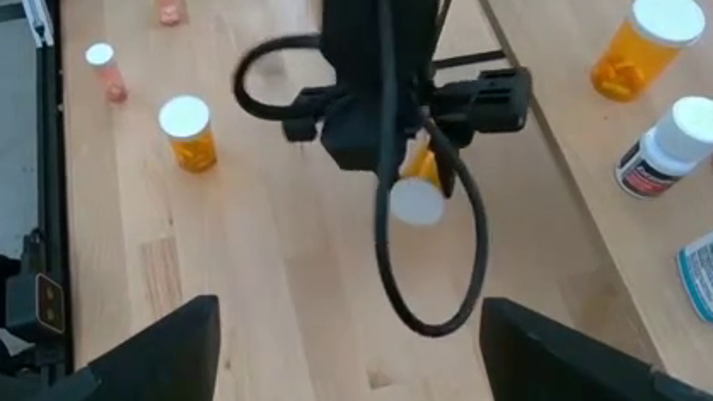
Direction to move the gripper sideways, away from the white-capped bottle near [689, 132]: left.
Horizontally, the white cap near [667, 12] falls on this side of the gripper in the photo: right
Vertical direction in the photo, the white-capped bottle to the white cap near [667, 12]: up.
